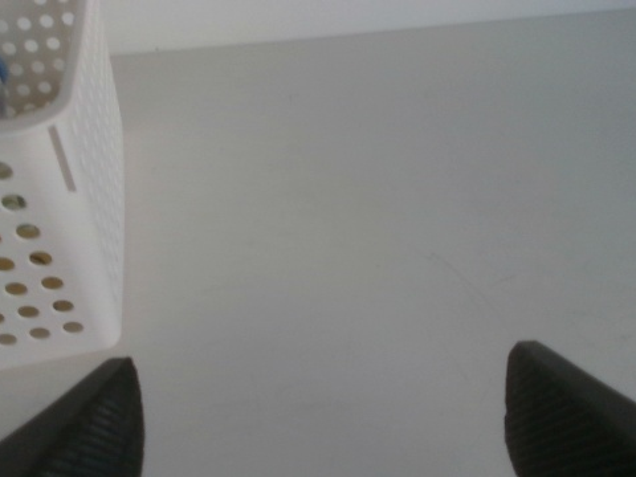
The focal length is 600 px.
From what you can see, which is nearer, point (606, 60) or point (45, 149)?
point (45, 149)

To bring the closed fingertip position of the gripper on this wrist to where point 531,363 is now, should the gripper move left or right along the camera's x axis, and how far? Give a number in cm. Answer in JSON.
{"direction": "right", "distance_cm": 3.5}

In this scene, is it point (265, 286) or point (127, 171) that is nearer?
point (265, 286)

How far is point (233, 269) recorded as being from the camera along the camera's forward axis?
1.116 ft

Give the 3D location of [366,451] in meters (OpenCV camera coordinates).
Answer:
(0.020, 0.089, 0.251)

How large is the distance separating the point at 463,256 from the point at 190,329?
0.16m

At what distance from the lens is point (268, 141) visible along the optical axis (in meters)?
0.45

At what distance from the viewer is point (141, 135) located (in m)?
0.46

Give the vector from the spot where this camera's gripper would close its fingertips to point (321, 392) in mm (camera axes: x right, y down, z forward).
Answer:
(-1, 39, 155)

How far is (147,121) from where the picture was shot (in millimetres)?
477

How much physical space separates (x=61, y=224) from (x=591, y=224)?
295mm

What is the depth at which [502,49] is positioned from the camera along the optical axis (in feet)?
1.88

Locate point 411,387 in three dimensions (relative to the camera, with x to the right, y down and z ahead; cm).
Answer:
(4.3, 6.8, 27.6)

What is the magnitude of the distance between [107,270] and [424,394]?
157 millimetres

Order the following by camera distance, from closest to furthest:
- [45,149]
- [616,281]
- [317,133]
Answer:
[45,149] → [616,281] → [317,133]

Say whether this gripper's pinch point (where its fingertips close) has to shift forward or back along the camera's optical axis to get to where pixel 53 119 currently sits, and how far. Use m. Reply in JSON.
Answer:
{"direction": "forward", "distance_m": 0.092}

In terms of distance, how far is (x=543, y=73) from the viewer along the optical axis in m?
0.53

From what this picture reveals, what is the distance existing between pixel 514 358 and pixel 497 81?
44.8 cm

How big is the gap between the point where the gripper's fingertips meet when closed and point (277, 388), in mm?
162

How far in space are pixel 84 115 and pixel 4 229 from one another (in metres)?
0.06

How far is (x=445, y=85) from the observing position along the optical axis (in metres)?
0.52

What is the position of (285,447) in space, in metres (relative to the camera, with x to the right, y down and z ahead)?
(-0.014, 0.088, 0.253)

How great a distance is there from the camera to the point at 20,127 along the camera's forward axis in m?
0.20

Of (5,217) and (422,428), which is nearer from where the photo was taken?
(5,217)

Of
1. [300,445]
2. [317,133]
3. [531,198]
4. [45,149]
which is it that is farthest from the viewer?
[317,133]

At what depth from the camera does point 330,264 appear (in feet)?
1.12

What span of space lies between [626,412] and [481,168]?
1.118 feet
